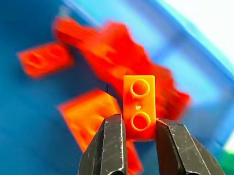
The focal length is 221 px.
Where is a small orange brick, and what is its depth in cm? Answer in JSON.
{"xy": [138, 103], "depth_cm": 11.0}
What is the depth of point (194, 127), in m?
0.161
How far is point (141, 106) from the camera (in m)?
0.109
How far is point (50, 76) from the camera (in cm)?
16.1
